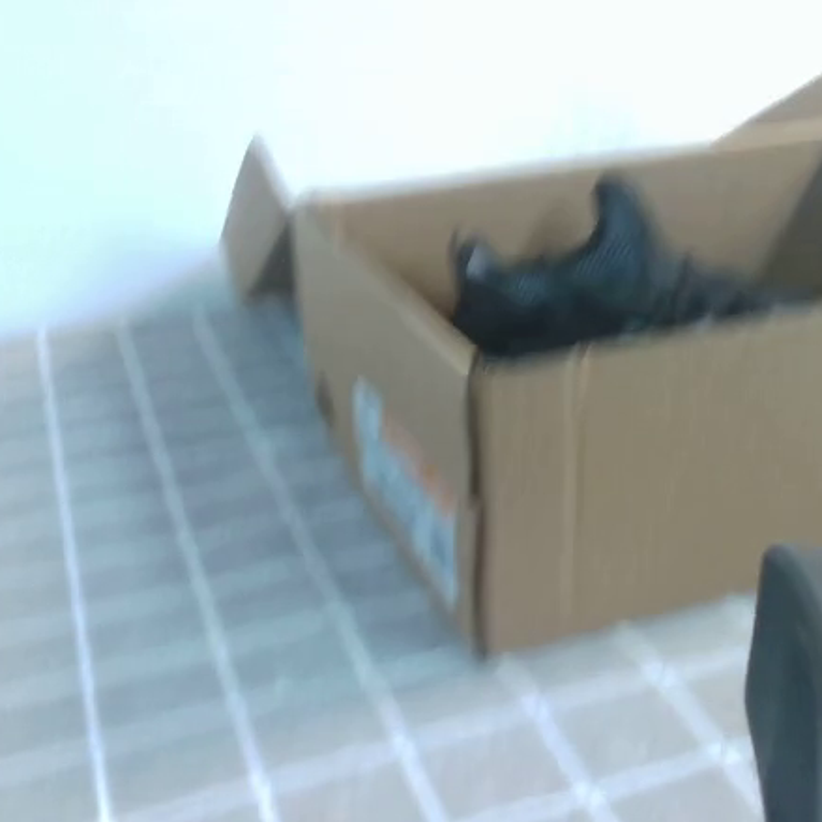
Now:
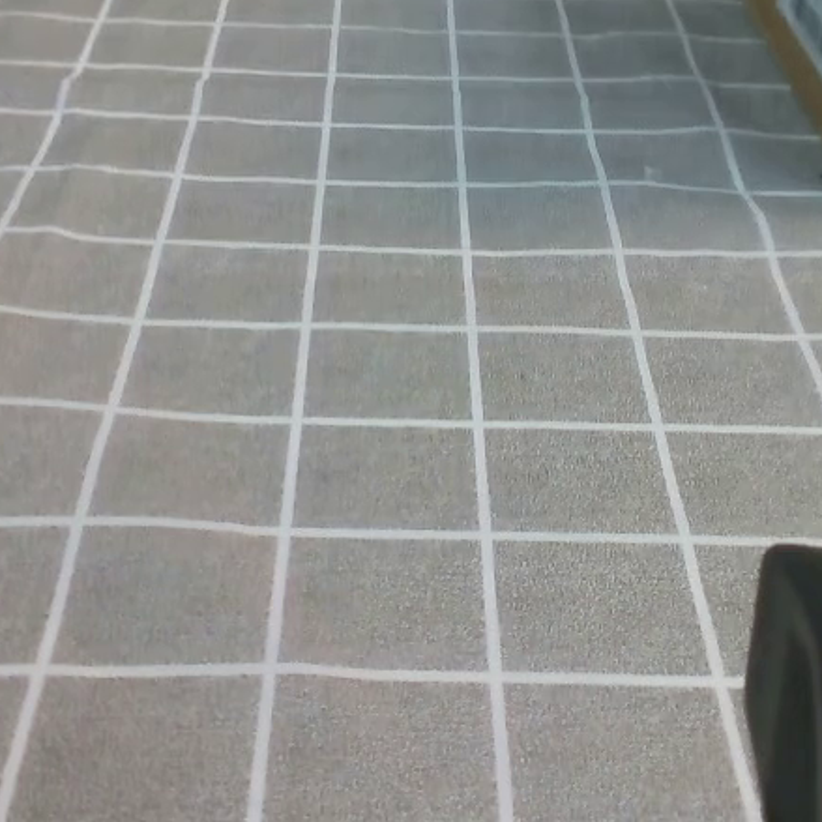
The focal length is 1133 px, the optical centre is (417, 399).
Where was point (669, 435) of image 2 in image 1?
out of view
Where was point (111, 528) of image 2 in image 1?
out of view
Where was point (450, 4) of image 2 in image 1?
[68, 530]
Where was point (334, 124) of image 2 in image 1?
out of view
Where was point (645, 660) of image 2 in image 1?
out of view
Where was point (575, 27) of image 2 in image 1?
[196, 524]
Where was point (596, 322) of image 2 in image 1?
out of view
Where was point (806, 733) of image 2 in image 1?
on the gripper
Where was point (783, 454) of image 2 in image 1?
out of view
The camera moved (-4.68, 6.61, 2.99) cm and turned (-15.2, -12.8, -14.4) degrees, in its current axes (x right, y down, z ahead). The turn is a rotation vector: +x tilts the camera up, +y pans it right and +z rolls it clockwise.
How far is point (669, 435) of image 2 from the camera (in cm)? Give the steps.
Match in image 1: out of view, so can't triangulate
Depth by eye ≈ 30.3 cm
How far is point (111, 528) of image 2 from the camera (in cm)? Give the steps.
Match in image 1: out of view, so can't triangulate
Depth by eye ≈ 27.2 cm
